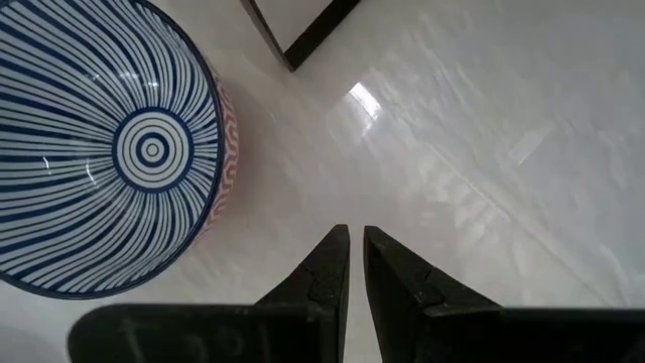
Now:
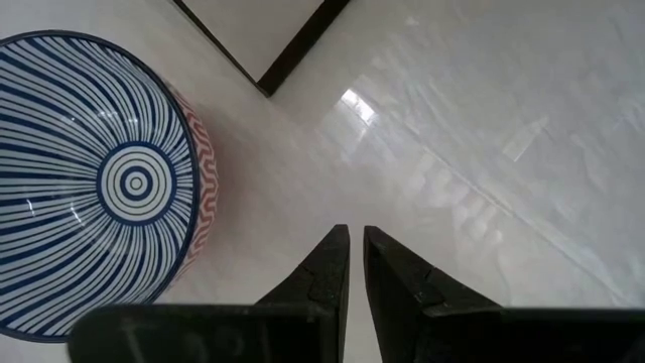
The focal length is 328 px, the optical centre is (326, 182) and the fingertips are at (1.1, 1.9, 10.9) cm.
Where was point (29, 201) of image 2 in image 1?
[46, 159]
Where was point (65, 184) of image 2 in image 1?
[81, 145]
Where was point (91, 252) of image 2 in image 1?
[103, 216]
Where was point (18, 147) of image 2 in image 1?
[36, 104]
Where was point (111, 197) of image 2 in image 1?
[126, 162]
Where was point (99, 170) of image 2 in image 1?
[115, 134]
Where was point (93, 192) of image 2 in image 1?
[108, 155]
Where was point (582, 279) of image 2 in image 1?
[572, 282]
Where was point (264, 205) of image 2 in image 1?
[280, 180]
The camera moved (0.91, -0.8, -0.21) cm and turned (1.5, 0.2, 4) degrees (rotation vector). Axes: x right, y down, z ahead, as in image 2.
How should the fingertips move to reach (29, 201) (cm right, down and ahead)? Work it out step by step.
Match in image 1: (46, 159)
Lens distortion: small
Corrected for the turn = (46, 159) rotated by (-1.5, -0.2, -4) degrees = (44, 187)
Disparity in x = 44 - 29 = 15 px
Pixels from centre = 44 - 326 = -282 px
Depth = (focal length * move right - pixels from centre * move ahead) / disparity = (328 * 0.91 - (-282) * (-0.21)) / 15 = (298.48 - 59.22) / 15 = 239.26 / 15 = 16.0 cm
Right of the camera ≈ -14.7 cm
Down from the camera ≈ 0.9 cm
From the fingertips = (right, down, depth) - fingertips = (-14.7, 0.9, 16.0) - (1.1, 1.9, 10.9) = (-15.8, -1.0, 5.1) cm
Between the fingers? no
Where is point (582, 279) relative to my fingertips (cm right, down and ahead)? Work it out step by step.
Match in image 1: (572, 282)
Lens distortion: small
Corrected for the turn = (572, 282) rotated by (-1.5, -0.2, -4) degrees = (579, 274)
Disparity in y = 274 - 279 = -5 px, too small to triangulate
Estimated depth ≈ 17.2 cm
Right of the camera ≈ 13.6 cm
Down from the camera ≈ 5.1 cm
From the fingertips = (right, down, depth) - fingertips = (13.6, 5.1, 17.2) - (1.1, 1.9, 10.9) = (12.5, 3.2, 6.3) cm
Between the fingers? no
